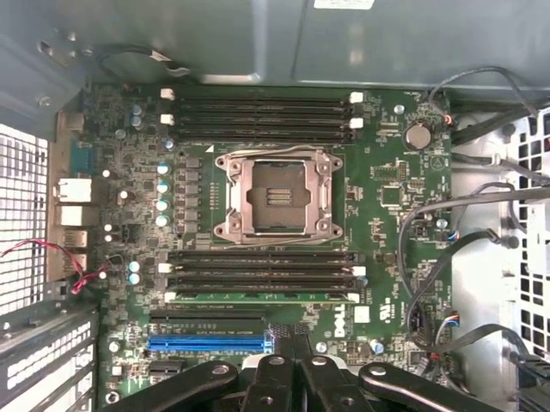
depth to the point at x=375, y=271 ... 27.5 cm
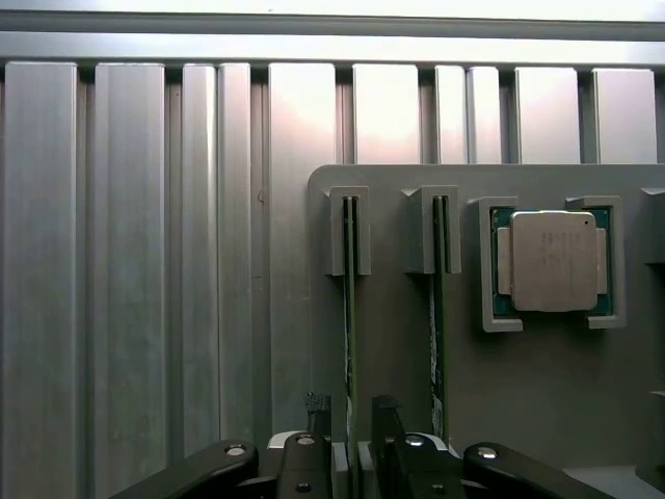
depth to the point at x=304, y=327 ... 18.5 cm
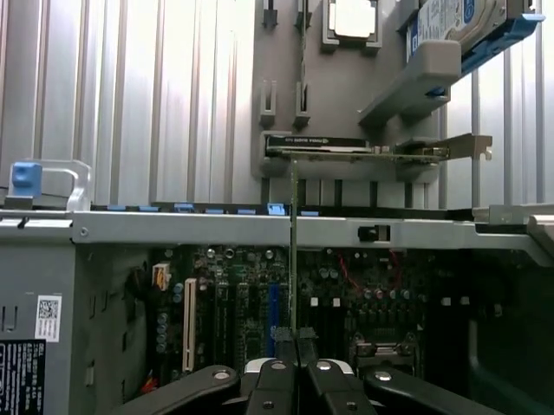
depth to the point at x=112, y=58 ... 36.2 cm
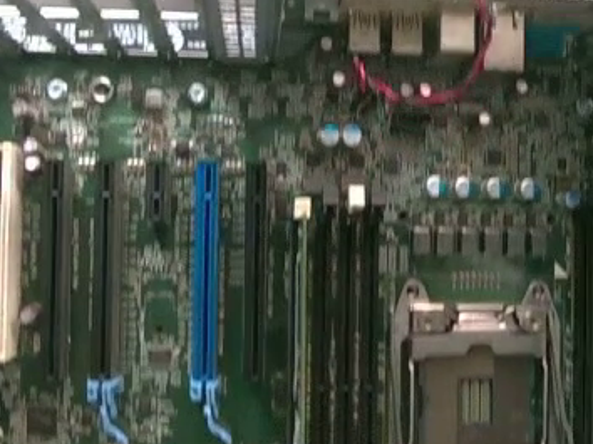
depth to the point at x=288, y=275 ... 28.0 cm
